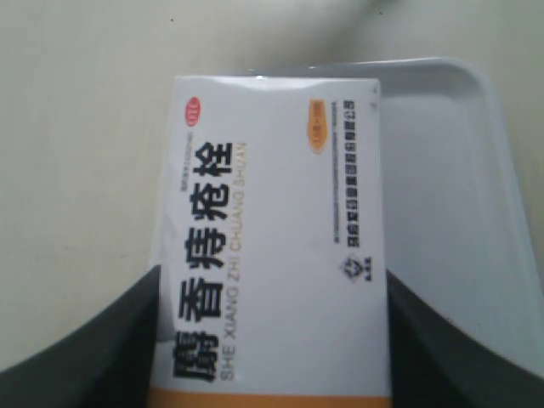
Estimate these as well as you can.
Kindly provide the distance between the spot at (340, 34) and the spot at (412, 108). Report lengths in cm. Format: JSON
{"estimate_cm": 7.3}
Kindly provide the distance between the spot at (18, 255) and the spot at (60, 174). Report lengths in cm. Format: JSON
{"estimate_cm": 5.5}
Kindly provide the distance between the spot at (277, 267) and the spot at (238, 328). Report lengths in cm. Format: JSON
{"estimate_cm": 1.5}
the depth at the spot at (340, 34) (cm)? Format: JSON
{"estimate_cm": 28.2}
